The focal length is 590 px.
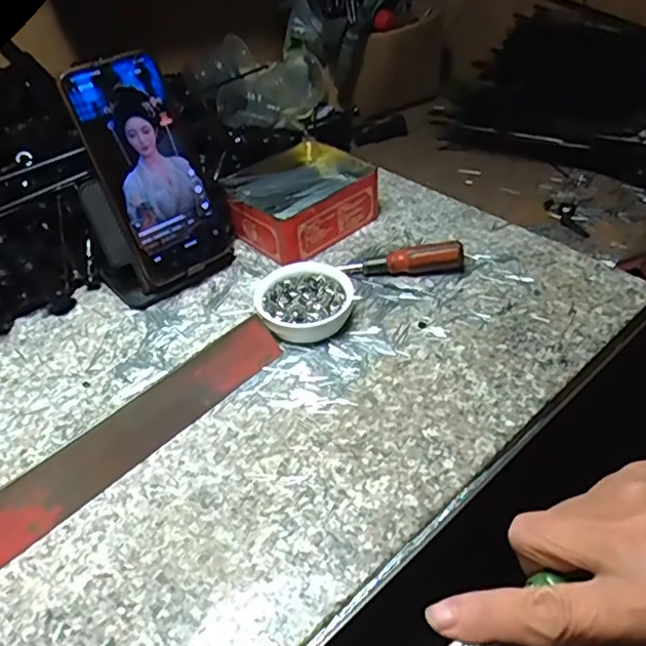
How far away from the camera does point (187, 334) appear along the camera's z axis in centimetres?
46.0

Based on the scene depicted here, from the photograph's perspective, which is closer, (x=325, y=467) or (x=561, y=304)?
(x=325, y=467)

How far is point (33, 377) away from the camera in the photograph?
43.8 centimetres

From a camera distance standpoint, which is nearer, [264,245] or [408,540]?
[408,540]

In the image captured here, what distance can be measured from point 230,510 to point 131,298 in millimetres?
226

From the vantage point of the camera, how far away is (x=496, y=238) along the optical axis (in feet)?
1.730

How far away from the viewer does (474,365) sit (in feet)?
1.359

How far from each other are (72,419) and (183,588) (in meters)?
0.153

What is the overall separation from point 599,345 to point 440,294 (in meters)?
0.122

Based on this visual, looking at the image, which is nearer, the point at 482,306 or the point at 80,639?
the point at 80,639

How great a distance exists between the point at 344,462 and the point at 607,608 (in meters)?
0.181

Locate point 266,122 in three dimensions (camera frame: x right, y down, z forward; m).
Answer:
(-0.069, -0.242, 0.715)

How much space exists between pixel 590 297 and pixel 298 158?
31.5cm

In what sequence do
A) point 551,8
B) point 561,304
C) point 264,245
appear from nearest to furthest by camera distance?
point 561,304 < point 264,245 < point 551,8

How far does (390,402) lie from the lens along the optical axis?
1.293 feet

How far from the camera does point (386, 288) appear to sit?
48.6 cm

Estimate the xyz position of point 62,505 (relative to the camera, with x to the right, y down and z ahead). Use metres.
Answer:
(-0.153, 0.106, 0.347)

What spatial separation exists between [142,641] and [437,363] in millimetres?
247

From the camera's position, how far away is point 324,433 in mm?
380

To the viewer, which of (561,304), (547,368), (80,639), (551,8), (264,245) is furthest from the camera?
(551,8)

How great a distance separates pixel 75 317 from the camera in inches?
19.24

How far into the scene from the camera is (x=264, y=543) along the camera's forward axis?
0.326m

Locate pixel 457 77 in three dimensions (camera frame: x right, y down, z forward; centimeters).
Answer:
(20.3, -37.0, 89.2)
